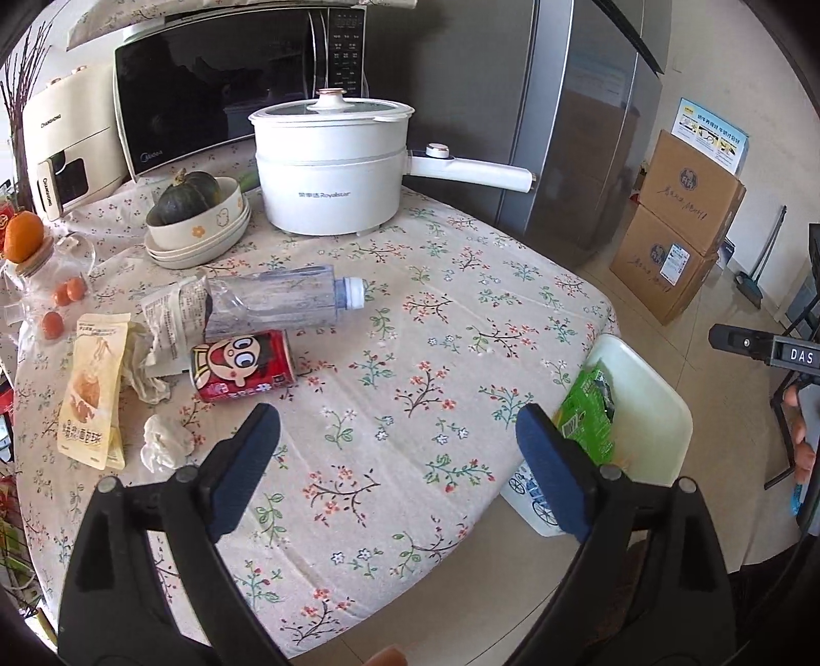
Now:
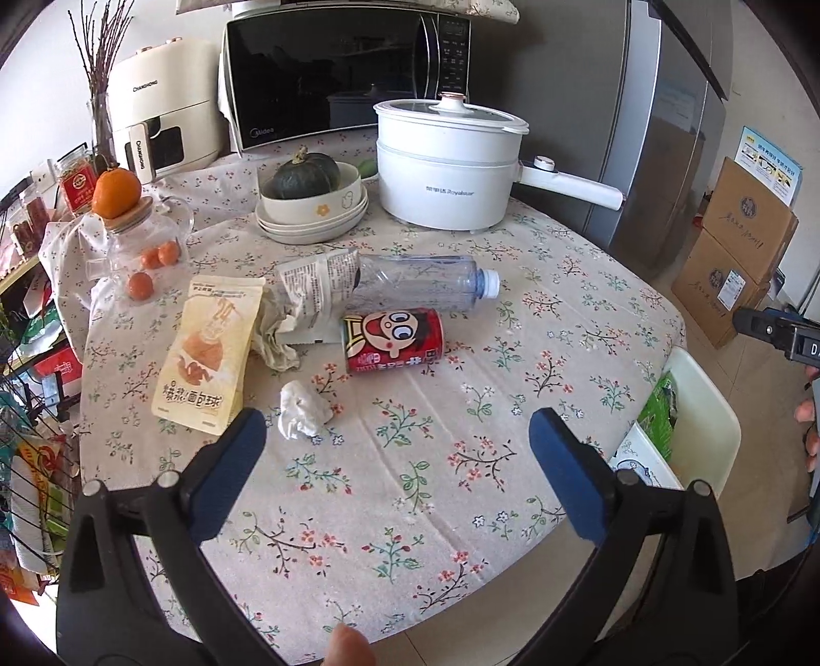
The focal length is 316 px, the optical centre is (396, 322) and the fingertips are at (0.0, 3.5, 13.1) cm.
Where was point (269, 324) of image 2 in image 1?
[141, 357]
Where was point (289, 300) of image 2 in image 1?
[151, 334]
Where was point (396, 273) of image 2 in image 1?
[255, 294]
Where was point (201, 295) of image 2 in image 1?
[84, 334]
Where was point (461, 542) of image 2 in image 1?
[320, 579]
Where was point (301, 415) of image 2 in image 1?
[158, 450]
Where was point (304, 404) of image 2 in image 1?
[163, 438]
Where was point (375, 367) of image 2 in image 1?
[227, 396]
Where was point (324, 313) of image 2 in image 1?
[180, 344]
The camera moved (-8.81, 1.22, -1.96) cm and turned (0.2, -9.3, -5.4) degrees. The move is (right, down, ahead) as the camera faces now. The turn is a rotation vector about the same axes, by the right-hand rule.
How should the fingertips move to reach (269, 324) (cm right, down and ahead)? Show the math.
Match in image 1: (141, 357)
Lens distortion: too large to triangulate
Estimated depth ≈ 28.4 cm
Right of the camera ≈ -12.1 cm
Down from the camera ≈ 0.1 cm
From the fingertips = (right, down, depth) − fingertips = (-12.1, 0.1, 28.4) − (0.0, 3.5, 13.1) = (-12.1, -3.4, 15.3) cm
Would closing now pinch that exact spot? no
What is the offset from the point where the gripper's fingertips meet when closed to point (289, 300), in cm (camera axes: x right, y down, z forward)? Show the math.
Match in image 1: (151, 334)
Lens distortion: too large to triangulate
Estimated depth ≈ 28.6 cm
Right of the camera ≈ -10.2 cm
Down from the camera ≈ -2.1 cm
From the fingertips = (right, down, depth) − fingertips = (-10.2, -2.1, 28.6) − (0.0, 3.5, 13.1) = (-10.2, -5.6, 15.5) cm
Would closing now pinch that exact spot? no
